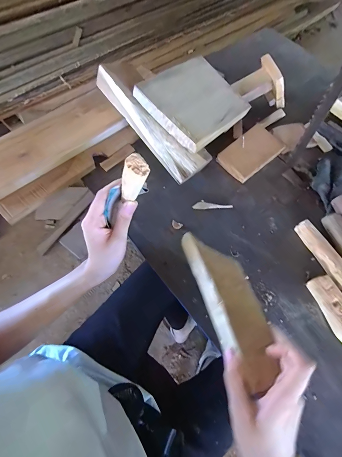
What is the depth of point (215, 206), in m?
0.443
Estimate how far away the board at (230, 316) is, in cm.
31.5
